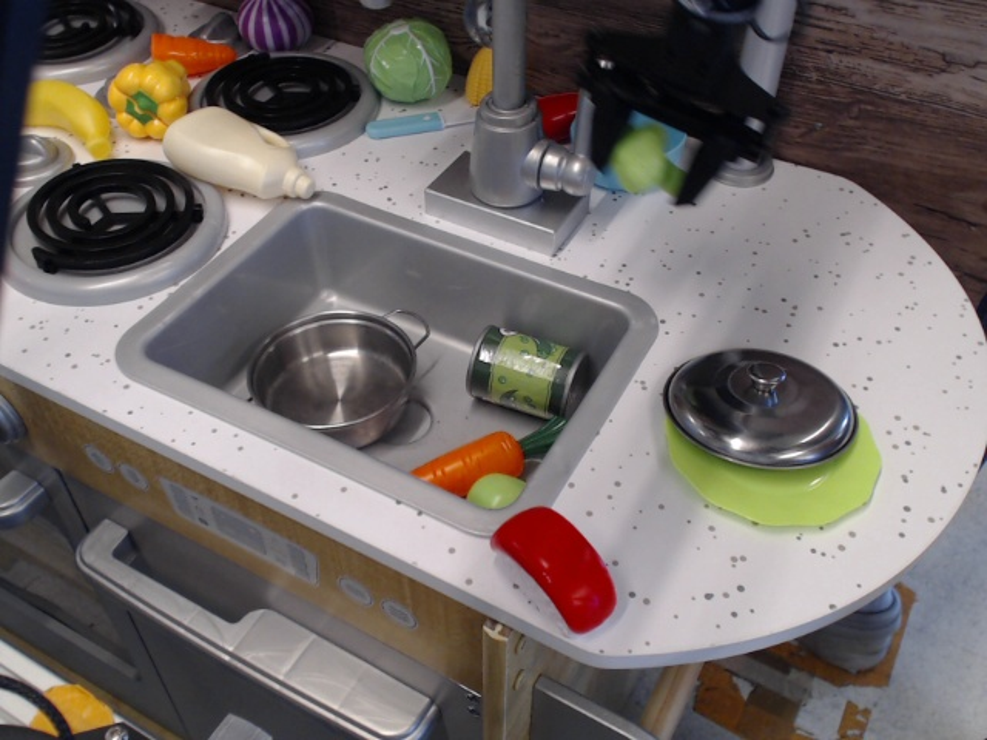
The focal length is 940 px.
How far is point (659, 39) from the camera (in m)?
0.45
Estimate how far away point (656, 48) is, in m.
0.44
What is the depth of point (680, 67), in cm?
42.3
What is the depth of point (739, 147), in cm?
44.6
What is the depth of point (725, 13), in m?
0.39
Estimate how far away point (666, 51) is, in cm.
42.0
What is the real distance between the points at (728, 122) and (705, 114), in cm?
1.6
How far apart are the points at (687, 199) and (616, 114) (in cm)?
5.7
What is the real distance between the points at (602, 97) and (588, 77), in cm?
1.5
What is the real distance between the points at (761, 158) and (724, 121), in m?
0.03
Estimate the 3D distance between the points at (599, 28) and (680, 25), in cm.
5.1
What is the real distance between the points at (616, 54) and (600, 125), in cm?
3.8
